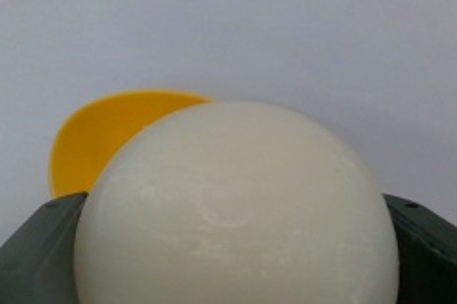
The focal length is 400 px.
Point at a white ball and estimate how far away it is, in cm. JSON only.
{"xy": [237, 275], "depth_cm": 7.0}
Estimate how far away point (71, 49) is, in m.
0.223
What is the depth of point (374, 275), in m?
0.074
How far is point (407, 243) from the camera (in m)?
0.080
